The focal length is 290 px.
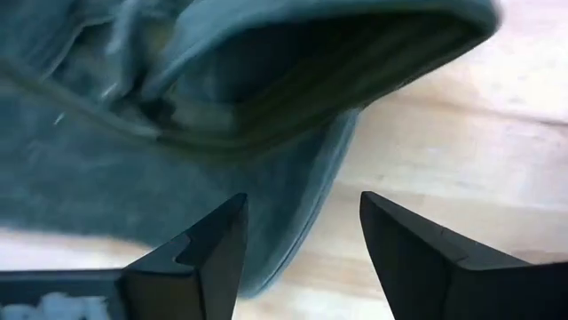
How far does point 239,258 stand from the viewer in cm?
8.9

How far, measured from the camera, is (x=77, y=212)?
17.9cm

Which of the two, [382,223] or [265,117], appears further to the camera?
[265,117]

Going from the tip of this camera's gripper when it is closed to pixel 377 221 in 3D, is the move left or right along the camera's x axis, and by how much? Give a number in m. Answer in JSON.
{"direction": "right", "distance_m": 0.020}

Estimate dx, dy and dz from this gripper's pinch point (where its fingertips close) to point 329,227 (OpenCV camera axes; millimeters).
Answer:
(17, 22, 59)

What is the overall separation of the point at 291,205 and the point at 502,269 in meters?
0.114

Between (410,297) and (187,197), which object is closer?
(410,297)

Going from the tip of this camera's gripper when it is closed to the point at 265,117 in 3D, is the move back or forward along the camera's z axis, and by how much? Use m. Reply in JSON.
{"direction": "forward", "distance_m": 0.030}

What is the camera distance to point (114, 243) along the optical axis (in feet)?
0.603

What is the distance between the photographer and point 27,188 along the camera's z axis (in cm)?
17.7

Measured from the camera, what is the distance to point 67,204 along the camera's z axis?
0.582 feet

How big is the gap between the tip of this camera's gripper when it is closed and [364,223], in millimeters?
20

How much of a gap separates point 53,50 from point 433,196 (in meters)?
0.212

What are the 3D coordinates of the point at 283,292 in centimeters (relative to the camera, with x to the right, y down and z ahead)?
(0.1, 8.8, 18.8)

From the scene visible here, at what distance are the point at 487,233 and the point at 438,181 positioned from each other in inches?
1.55

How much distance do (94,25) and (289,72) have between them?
0.101m

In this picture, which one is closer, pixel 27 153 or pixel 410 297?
pixel 410 297

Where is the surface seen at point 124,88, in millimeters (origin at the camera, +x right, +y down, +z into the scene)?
(-80, -35, 146)

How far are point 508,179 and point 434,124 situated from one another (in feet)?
0.155

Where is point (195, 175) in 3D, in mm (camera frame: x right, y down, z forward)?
(-49, 10, 163)

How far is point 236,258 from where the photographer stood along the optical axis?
8.7cm

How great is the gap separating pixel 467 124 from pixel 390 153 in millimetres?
39

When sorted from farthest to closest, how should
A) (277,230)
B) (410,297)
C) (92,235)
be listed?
(92,235) → (277,230) → (410,297)

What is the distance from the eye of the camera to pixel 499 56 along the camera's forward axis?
0.425ft

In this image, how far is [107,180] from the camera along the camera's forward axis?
0.168 meters

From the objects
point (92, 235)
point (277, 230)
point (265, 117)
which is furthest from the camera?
point (92, 235)

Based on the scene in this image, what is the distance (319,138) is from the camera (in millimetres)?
146
